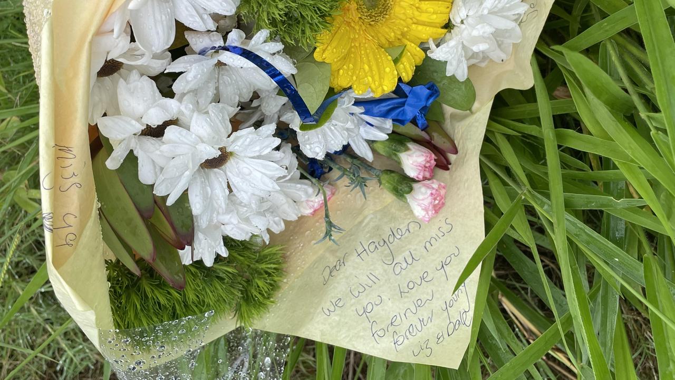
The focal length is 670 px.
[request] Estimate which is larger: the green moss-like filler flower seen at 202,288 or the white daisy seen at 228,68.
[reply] The green moss-like filler flower
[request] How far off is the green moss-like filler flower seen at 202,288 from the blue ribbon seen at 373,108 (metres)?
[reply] About 0.147 m
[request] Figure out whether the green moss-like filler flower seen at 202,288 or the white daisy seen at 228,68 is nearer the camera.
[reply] The white daisy
